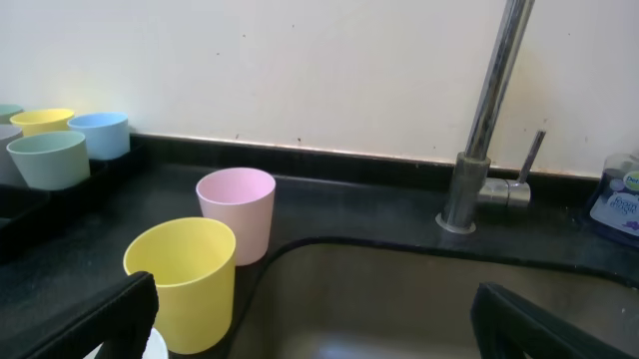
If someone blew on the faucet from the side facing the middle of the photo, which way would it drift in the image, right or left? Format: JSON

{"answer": "right"}

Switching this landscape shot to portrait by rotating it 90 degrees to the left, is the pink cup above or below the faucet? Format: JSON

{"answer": "below"}

